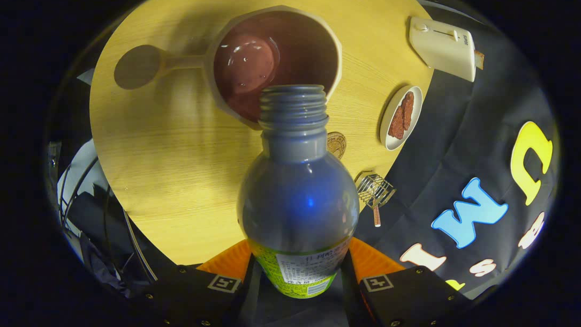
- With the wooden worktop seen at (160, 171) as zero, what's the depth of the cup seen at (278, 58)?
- about -3.6 cm
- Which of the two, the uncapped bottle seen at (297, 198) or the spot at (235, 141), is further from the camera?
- the spot at (235, 141)
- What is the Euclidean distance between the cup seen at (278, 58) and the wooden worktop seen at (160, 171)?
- about 22.9 cm
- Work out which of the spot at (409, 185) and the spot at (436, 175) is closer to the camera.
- the spot at (436, 175)
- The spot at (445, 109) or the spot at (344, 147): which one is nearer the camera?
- the spot at (344, 147)
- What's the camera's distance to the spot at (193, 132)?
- about 19.9 cm
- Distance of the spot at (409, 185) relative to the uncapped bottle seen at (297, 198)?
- about 79.8 cm
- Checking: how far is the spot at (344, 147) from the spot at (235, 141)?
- about 25.0 cm
